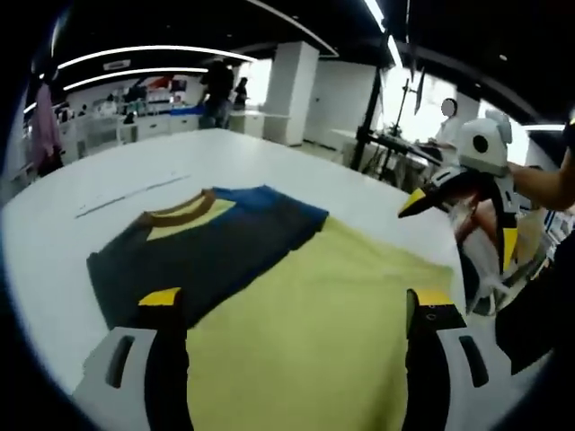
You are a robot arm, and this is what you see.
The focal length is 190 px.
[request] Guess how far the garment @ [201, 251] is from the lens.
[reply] around 19.6 cm
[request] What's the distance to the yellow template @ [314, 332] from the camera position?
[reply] around 14.4 cm
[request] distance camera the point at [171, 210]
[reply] around 25.0 cm
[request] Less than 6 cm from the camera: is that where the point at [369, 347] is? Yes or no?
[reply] no
